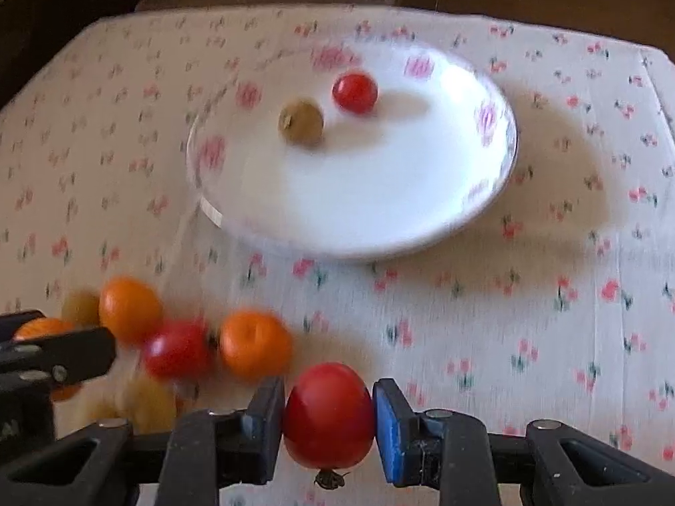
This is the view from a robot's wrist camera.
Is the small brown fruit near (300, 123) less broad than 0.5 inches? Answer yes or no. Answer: no
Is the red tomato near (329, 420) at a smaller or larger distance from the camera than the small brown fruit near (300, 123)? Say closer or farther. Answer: closer
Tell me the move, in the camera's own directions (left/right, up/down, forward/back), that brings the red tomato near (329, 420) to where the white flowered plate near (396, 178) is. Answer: 1.5 inches right, 3.6 inches up, 6.1 inches forward
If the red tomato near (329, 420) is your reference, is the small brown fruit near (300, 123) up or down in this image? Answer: up
